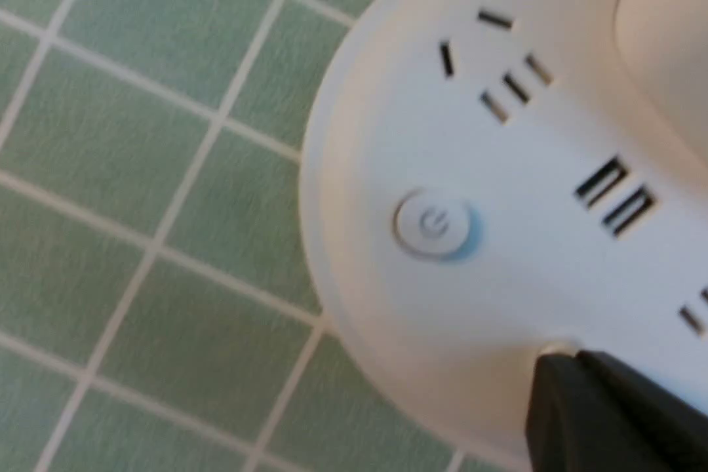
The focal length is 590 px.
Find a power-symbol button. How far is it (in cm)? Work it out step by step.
Location: (433, 224)
Edge pixels: (395, 213), (468, 235)
Span in pixels = √((468 − 395)² + (235 − 213)²) = 76 px
Actual span ≈ 1.6 cm
Distance = focal length × actual span ÷ span in pixels = 590 × 1.6 ÷ 76 = 12.4 cm
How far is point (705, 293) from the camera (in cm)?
12.9
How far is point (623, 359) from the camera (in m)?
0.128
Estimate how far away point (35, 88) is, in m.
0.151
